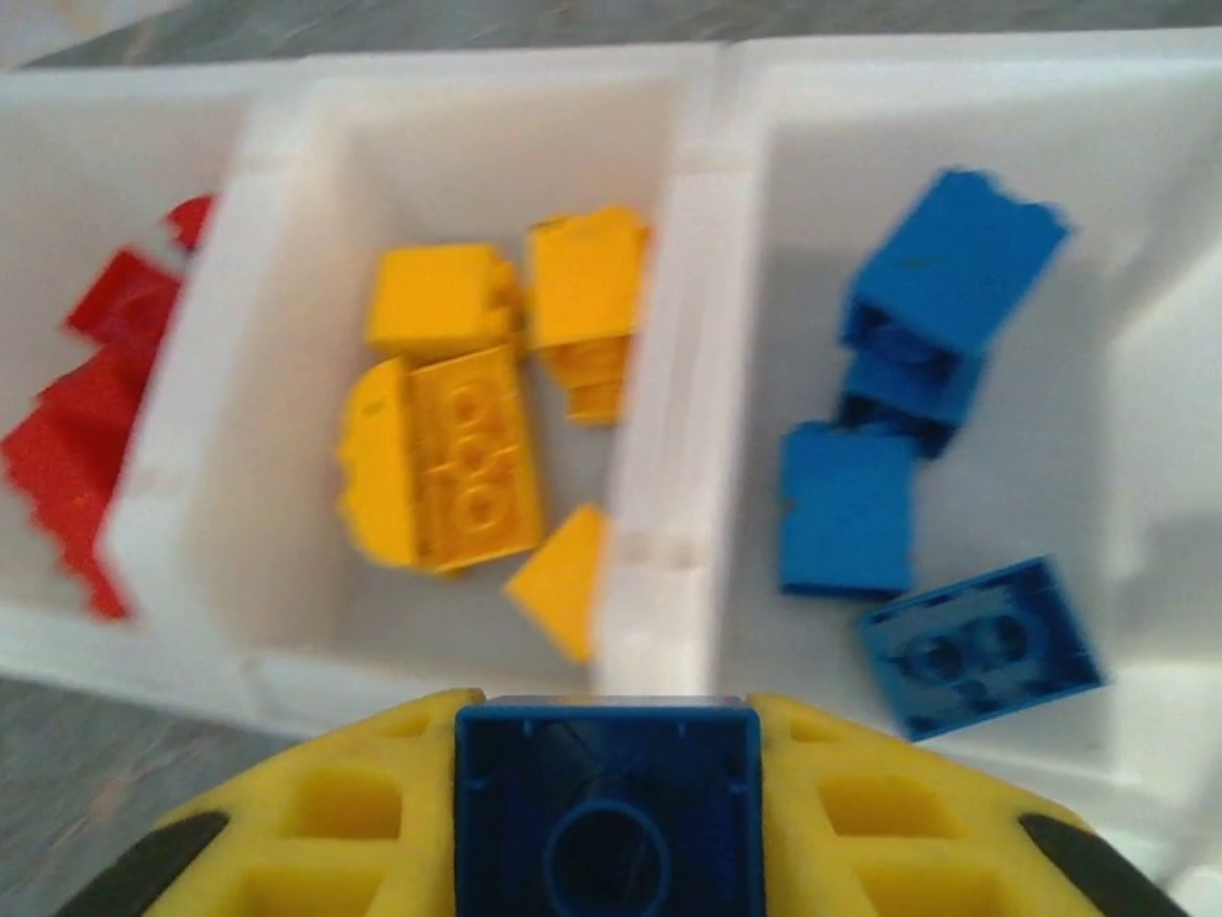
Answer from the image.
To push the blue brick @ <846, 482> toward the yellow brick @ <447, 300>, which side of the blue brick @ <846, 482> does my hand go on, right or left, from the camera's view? right
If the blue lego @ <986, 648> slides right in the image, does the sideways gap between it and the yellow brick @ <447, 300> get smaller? no
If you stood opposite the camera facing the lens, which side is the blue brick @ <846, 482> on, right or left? left
